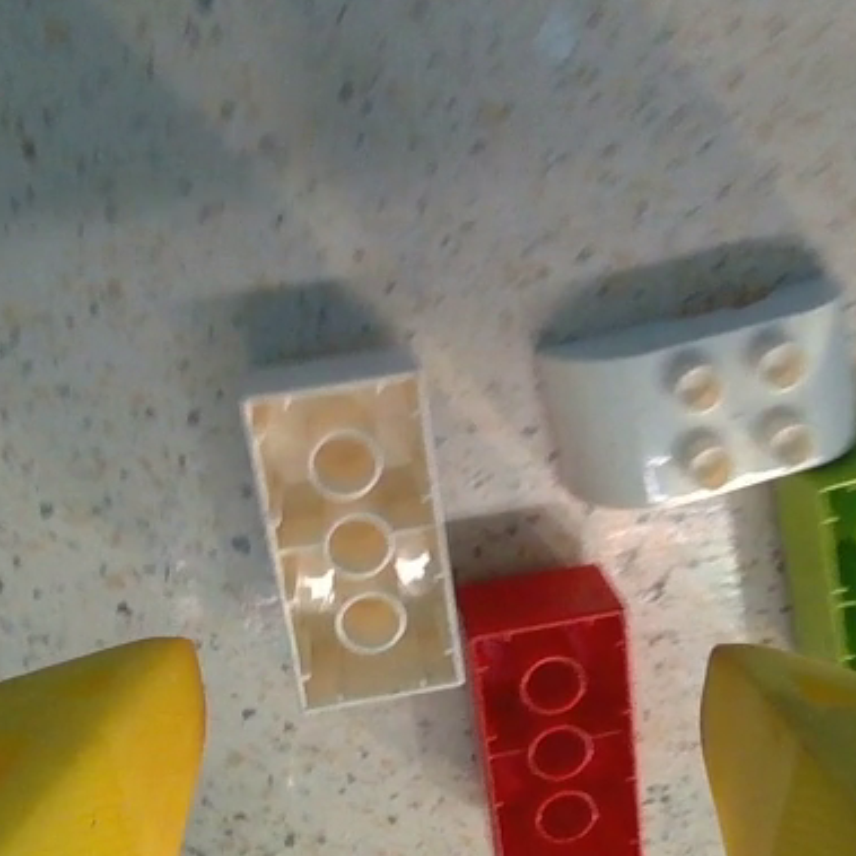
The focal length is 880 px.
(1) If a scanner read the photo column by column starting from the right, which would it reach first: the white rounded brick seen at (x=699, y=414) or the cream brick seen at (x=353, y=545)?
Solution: the white rounded brick
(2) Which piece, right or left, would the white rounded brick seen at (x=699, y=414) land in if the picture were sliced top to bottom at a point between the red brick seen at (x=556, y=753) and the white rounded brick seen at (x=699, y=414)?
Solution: right
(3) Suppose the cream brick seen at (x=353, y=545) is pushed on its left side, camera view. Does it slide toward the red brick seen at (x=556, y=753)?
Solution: yes
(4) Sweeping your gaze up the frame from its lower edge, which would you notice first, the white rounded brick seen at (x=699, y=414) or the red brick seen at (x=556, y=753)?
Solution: the red brick
